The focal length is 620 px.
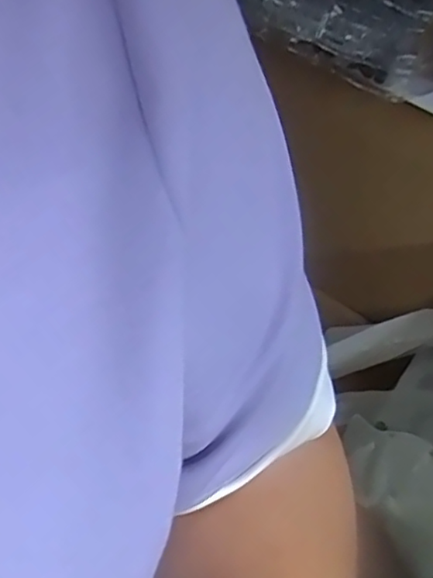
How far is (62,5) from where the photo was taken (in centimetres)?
14.3

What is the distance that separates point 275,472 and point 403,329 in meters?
0.576

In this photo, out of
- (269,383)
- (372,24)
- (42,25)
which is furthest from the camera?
(372,24)

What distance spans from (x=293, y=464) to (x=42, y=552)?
0.469ft

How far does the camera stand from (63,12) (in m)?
0.143

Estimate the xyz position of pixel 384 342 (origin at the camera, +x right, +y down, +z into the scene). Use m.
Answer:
(0.221, 0.070, 0.801)

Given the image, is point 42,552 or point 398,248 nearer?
point 42,552

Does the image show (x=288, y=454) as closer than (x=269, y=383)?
No

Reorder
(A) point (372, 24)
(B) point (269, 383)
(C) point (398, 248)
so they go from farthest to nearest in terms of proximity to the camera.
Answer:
(C) point (398, 248) > (A) point (372, 24) > (B) point (269, 383)

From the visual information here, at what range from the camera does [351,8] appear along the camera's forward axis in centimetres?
62.0

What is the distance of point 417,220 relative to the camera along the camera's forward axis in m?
0.789

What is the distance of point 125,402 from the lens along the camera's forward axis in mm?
162

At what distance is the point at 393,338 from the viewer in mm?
803

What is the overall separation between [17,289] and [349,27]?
1.911ft

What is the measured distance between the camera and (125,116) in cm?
15.1

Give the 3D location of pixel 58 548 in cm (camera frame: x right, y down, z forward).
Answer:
(-3.8, 6.3, 15.8)

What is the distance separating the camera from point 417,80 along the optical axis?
2.262 ft

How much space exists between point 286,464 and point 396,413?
21.81 inches

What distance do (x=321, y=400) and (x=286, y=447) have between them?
1.08 inches

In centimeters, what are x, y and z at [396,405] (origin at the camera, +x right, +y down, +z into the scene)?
(23.2, 15.1, 78.8)

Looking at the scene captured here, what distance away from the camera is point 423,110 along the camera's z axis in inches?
27.10

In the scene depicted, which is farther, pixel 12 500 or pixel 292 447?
pixel 292 447
